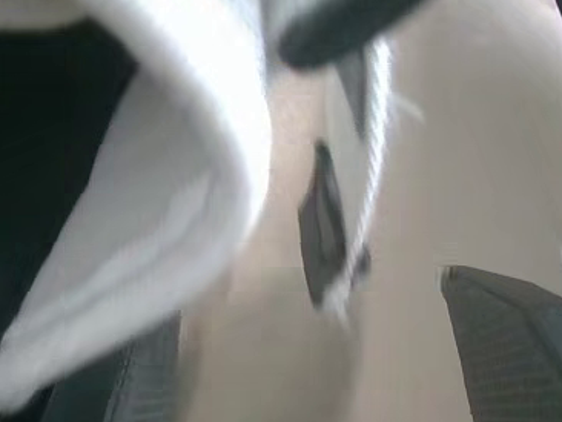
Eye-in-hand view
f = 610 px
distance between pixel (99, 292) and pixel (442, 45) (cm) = 17
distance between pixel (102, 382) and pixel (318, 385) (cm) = 5
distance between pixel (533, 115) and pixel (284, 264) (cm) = 12
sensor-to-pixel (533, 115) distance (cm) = 20
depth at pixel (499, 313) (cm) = 8
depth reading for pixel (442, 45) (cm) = 20
